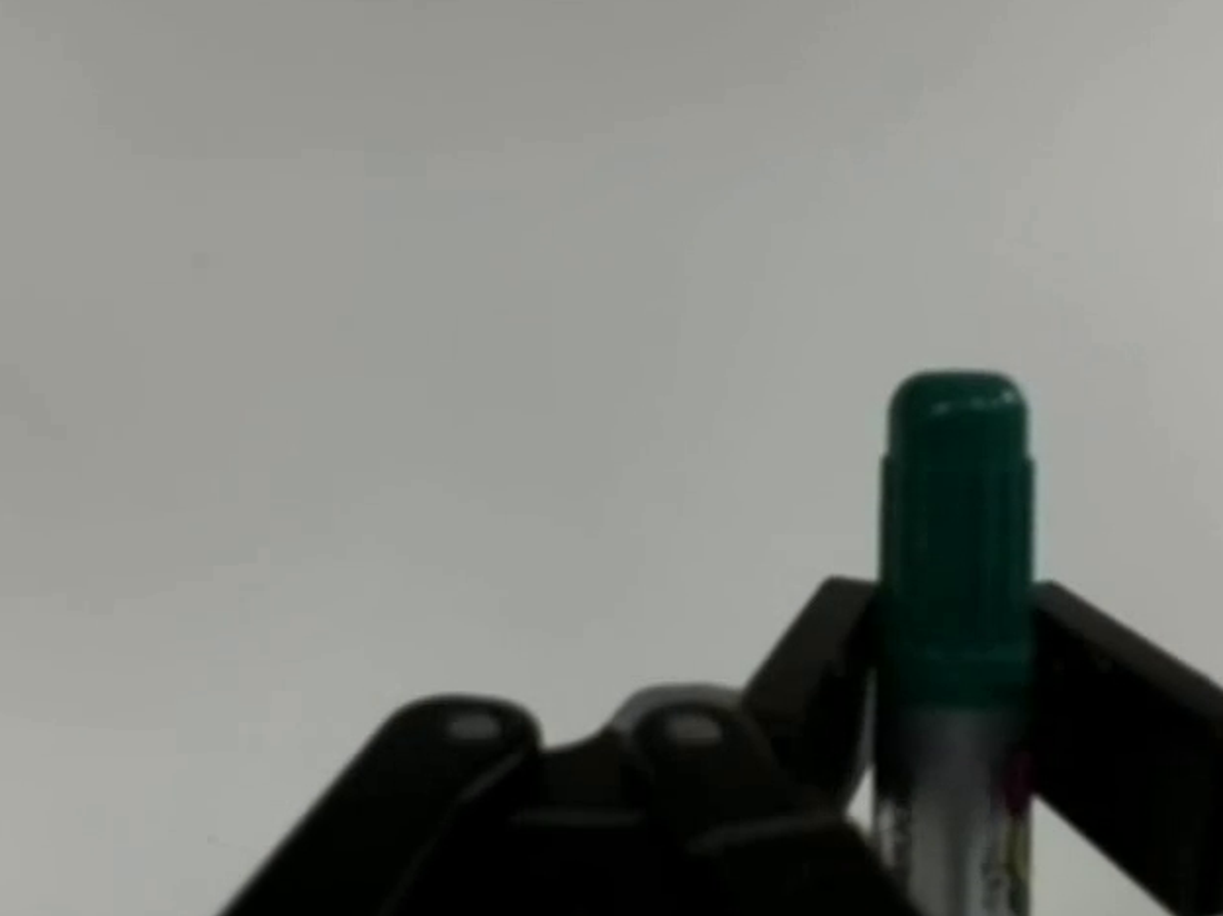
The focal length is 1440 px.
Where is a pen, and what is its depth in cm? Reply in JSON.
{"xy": [957, 566], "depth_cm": 14.8}
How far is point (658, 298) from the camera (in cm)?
30.2
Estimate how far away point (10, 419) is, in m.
0.279
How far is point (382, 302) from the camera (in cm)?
29.5
